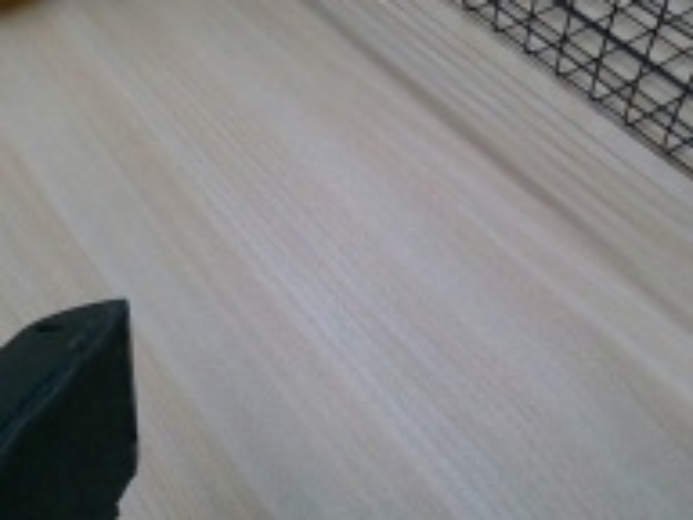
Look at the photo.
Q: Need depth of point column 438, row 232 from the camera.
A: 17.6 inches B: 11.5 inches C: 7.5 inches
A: C
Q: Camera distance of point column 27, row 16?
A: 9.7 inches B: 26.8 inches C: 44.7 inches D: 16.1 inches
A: A
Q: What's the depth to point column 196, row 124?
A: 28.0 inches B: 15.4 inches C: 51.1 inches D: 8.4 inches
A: D
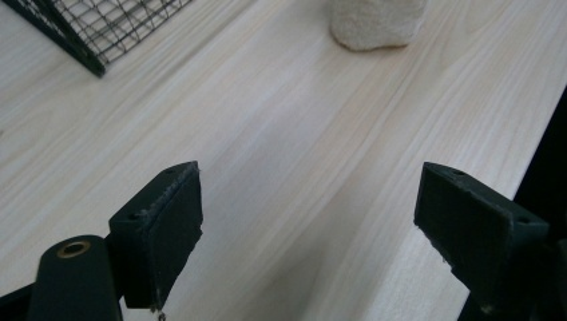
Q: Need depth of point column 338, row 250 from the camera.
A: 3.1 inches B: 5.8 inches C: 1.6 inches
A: B
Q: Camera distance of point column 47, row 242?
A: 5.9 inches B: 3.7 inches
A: A
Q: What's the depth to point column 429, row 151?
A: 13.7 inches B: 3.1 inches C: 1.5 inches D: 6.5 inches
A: D
